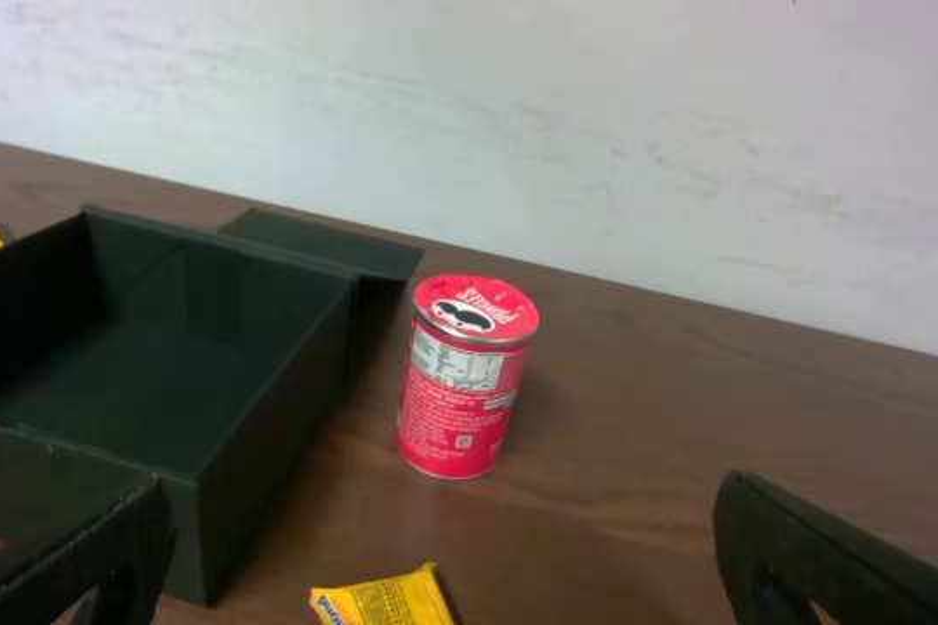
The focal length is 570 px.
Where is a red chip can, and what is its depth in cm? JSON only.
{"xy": [476, 320], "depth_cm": 30.2}
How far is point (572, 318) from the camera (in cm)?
52.8
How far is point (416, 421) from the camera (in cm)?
32.3
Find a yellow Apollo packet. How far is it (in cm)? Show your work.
Position in the image: (398, 599)
Opposite edges: (311, 593), (440, 593)
Apparent size = 440 - 311 = 129 px
Actual size ≈ 5.4 cm
Distance = focal length · actual size / apparent size = 570 · 5.4 / 129 = 23.9 cm
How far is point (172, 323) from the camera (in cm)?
40.4
